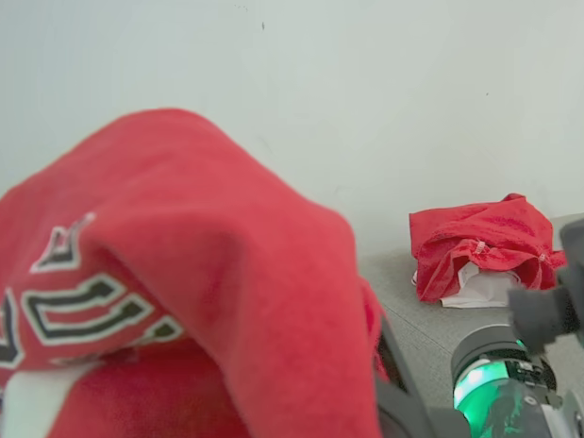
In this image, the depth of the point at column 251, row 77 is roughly 70.7 centimetres.
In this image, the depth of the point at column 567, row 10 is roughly 103.9 centimetres.
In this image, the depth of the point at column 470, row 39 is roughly 91.2 centimetres.
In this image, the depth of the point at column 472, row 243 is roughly 48.6 centimetres.
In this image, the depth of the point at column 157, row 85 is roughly 64.2 centimetres.
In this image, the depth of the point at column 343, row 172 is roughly 87.0 centimetres.
